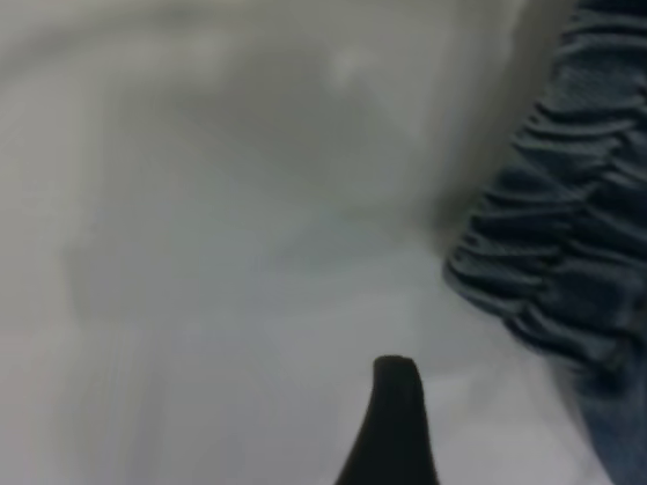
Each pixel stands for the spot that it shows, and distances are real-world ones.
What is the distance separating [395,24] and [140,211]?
0.102 metres

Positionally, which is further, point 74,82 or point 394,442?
point 74,82

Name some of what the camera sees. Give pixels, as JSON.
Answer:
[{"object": "ruffles", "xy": [574, 225]}]

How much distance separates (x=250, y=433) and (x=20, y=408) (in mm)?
80

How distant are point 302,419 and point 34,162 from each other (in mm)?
128

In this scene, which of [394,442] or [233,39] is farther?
[233,39]

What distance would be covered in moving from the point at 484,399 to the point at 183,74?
0.527 feet

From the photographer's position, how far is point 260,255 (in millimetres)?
242

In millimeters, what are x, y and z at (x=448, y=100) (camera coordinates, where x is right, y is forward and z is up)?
(41, 236, 47)

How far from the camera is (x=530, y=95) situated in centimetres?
23.9

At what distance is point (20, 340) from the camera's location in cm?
24.0

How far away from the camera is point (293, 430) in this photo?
0.263 m

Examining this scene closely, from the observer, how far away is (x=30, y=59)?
0.216 m

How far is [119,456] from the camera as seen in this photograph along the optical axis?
0.844ft

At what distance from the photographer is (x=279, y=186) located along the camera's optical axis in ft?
0.776

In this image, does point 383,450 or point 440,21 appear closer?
point 383,450

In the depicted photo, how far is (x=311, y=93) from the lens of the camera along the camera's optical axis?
229mm

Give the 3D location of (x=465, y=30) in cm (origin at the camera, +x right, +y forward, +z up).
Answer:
(4.6, 23.0, 6.9)
